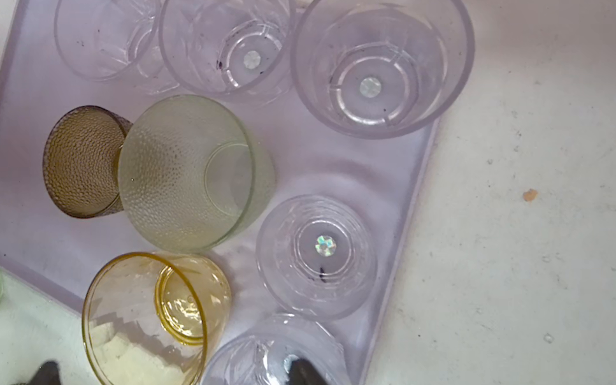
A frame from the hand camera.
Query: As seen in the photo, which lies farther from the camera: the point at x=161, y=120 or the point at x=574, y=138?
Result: point at x=574, y=138
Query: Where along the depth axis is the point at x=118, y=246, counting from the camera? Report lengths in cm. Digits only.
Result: 34
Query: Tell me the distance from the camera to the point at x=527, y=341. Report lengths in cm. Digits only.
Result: 31
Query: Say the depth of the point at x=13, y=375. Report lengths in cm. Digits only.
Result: 35
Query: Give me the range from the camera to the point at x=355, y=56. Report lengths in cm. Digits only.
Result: 31
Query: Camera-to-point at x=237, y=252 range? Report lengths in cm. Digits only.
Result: 33
